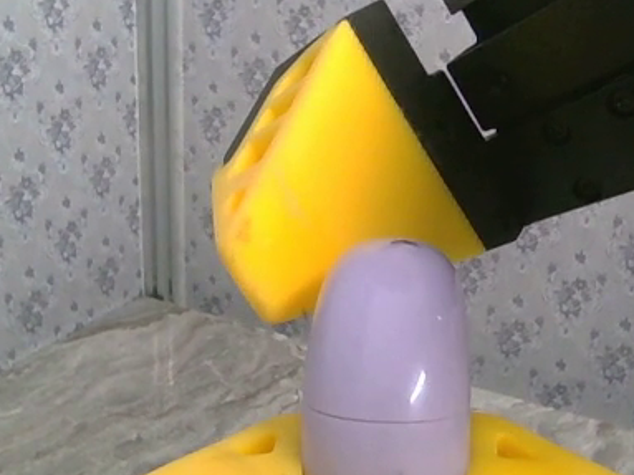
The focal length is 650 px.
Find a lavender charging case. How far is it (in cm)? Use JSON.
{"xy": [384, 432], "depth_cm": 7.0}
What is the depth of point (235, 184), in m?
0.124
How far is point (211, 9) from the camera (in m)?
0.805
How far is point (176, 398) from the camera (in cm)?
64.7
